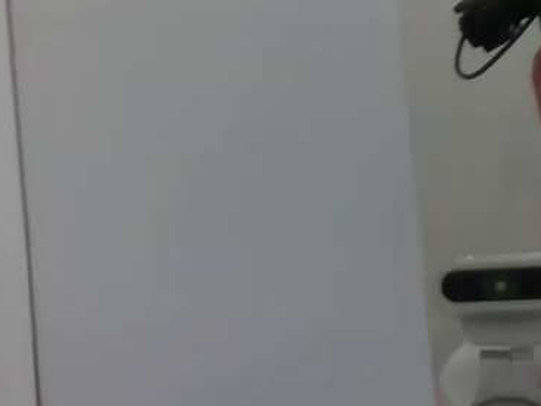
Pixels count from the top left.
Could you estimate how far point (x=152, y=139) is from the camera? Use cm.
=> 89.7 centimetres
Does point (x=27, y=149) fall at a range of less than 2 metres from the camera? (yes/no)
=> Yes
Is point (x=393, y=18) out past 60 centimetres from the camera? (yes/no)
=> Yes
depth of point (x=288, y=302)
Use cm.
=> 90.7 centimetres
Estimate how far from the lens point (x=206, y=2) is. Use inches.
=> 34.3 inches
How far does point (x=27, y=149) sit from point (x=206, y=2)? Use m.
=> 0.228 metres
